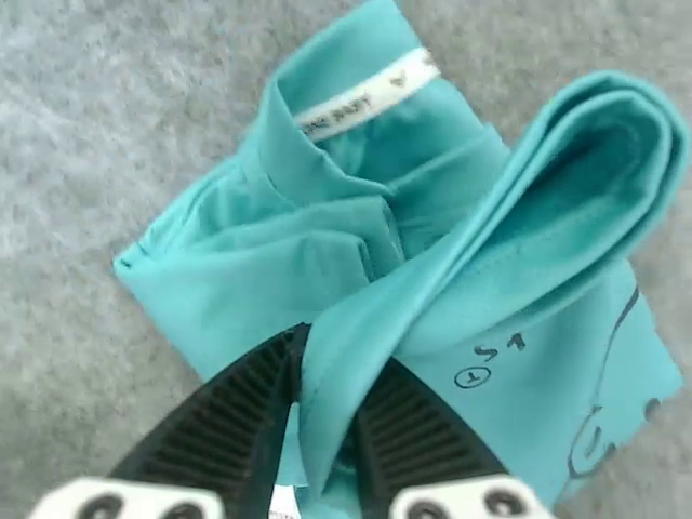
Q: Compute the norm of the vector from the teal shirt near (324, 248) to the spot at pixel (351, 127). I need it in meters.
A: 0.04
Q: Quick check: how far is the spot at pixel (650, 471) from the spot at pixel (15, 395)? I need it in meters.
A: 0.25
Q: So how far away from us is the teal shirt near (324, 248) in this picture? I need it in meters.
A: 0.16
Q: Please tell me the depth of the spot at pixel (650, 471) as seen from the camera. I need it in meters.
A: 0.20
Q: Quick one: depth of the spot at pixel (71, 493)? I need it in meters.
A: 0.07
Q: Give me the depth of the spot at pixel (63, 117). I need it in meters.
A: 0.16
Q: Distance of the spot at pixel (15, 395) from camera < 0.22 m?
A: Yes
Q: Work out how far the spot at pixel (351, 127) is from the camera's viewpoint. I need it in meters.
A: 0.16
